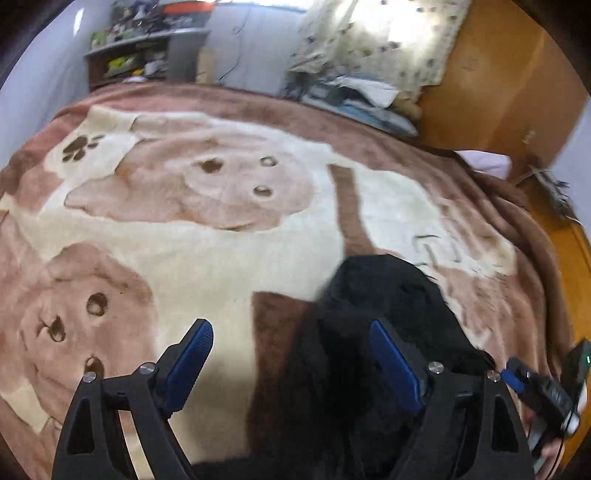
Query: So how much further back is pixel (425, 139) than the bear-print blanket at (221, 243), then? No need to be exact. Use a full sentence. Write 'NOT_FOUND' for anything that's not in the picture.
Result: Relative to the bear-print blanket at (221, 243), pixel (425, 139) is further back by 73 centimeters.
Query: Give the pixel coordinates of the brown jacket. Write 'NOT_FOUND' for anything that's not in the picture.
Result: NOT_FOUND
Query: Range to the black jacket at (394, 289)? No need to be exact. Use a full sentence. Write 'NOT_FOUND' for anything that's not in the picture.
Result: The camera is separated from the black jacket at (394, 289) by 26 centimeters.
